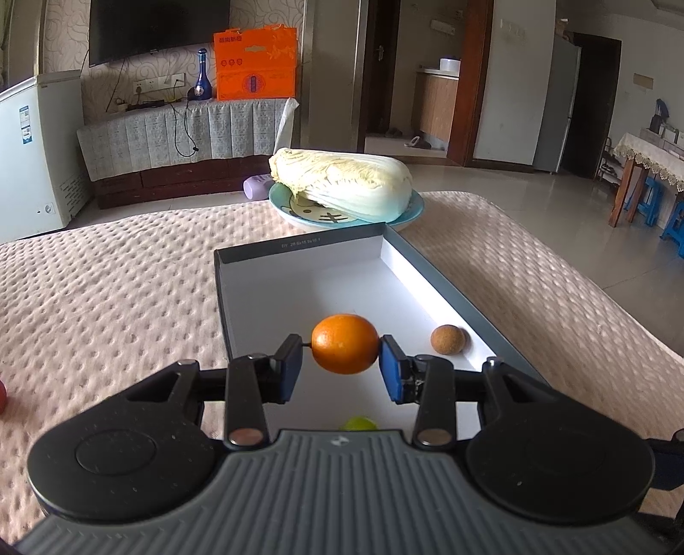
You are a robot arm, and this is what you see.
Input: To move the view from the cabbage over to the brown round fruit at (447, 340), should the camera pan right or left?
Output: right
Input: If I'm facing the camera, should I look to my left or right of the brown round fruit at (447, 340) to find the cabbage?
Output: right
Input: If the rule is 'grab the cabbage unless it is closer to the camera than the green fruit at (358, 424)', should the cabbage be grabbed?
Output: yes
